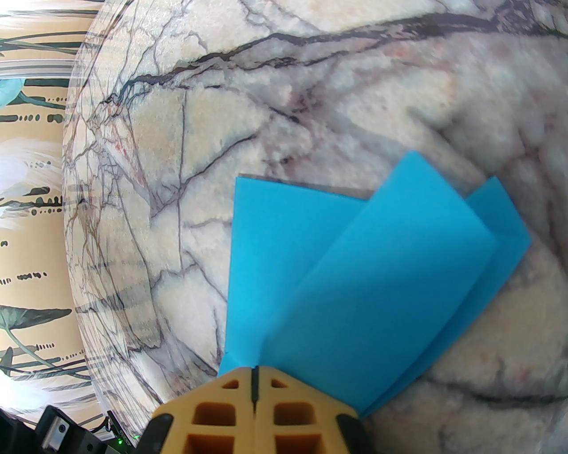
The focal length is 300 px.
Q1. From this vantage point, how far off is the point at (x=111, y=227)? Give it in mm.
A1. Roughly 211 millimetres.

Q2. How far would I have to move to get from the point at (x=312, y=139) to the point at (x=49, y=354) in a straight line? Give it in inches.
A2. Roughly 31.9 inches.

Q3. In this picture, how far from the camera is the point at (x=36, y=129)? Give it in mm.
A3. Roughly 497 millimetres.

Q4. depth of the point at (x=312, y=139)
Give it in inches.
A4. Roughly 2.8 inches.

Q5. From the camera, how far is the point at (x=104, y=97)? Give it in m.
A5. Roughly 0.219 metres.

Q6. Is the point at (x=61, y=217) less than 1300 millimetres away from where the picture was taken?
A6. Yes.

